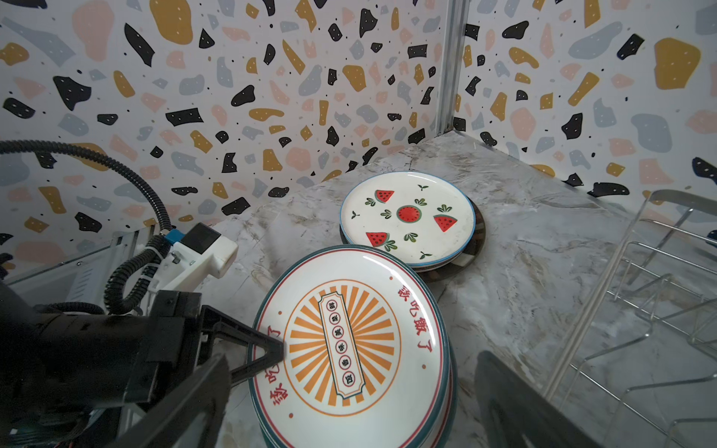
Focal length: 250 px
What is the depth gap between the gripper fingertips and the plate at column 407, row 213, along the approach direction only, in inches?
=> 12.1 in.
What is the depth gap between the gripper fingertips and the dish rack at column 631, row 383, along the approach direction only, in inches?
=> 3.5 in.
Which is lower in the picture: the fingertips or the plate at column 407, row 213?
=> The fingertips.
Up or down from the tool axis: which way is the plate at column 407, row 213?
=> Down.
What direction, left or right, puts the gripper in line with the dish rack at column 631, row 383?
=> Right.
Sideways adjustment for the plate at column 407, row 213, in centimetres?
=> Right: 9.2 cm.
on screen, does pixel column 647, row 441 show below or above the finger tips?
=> Below.
